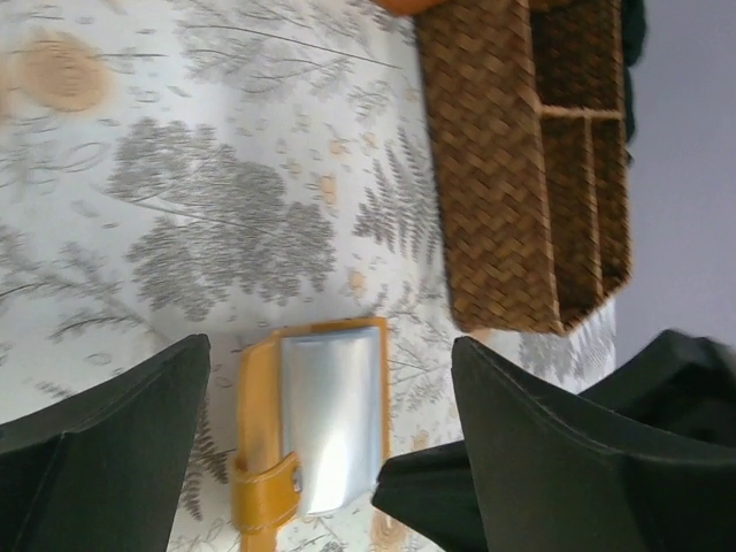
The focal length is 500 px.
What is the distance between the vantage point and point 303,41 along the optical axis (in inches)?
10.71

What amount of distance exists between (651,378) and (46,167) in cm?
22.5

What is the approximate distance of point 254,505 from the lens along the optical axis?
0.170 metres

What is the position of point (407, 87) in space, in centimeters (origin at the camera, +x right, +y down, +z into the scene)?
(2.7, -13.0, 34.4)

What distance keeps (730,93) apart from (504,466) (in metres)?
0.745

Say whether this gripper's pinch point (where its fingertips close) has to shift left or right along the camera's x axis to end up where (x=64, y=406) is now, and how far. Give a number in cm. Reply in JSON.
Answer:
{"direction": "left", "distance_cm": 4.4}

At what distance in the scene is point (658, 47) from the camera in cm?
70.1

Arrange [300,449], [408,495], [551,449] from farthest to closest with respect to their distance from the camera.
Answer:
1. [300,449]
2. [408,495]
3. [551,449]

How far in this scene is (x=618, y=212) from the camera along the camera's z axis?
1.526 ft

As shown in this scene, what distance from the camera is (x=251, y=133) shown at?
0.805 ft

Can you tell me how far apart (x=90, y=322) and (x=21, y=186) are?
5.6cm

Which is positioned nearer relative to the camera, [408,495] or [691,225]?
[408,495]

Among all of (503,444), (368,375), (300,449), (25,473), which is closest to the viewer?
(25,473)

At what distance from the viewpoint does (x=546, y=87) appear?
481 millimetres

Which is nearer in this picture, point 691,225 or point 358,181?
point 358,181

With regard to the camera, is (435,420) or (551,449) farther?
(435,420)

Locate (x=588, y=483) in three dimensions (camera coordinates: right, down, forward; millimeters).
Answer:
(31, 29, 71)

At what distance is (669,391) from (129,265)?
203 mm

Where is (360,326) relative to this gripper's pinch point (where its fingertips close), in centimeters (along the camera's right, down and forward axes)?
(0.6, 1.0, 15.3)

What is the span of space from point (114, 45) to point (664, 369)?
9.33 inches

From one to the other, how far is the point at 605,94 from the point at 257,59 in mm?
340

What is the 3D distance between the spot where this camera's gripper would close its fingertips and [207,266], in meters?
0.104

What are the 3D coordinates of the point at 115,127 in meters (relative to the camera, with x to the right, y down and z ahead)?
(-0.103, -0.061, 0.195)

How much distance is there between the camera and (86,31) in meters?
0.187

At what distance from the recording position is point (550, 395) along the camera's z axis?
0.322 ft

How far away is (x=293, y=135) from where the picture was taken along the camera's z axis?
0.266 meters

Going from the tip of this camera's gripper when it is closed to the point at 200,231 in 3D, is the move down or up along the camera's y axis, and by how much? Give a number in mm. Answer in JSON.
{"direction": "up", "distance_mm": 41}
